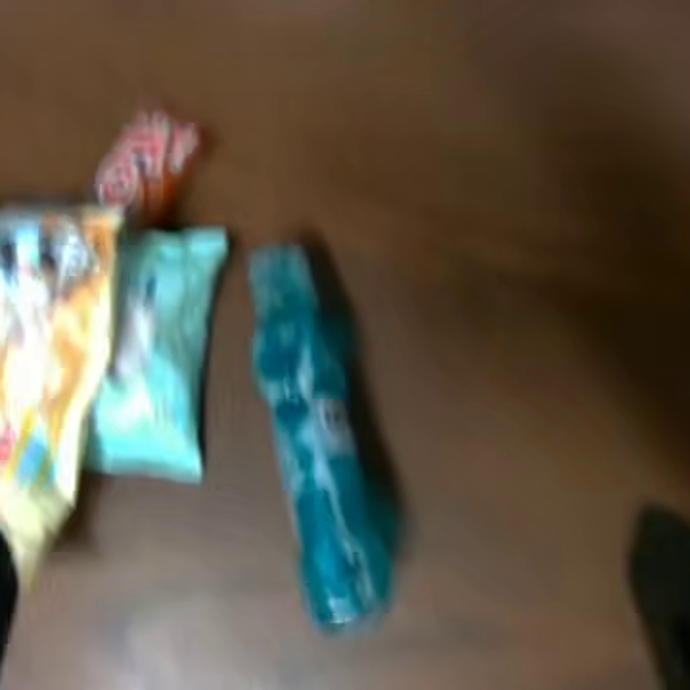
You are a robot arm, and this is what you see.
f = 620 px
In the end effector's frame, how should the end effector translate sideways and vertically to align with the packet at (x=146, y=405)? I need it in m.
0.08 meters left, 0.09 meters down.
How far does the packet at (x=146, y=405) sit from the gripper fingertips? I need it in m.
Roughly 0.23 meters.
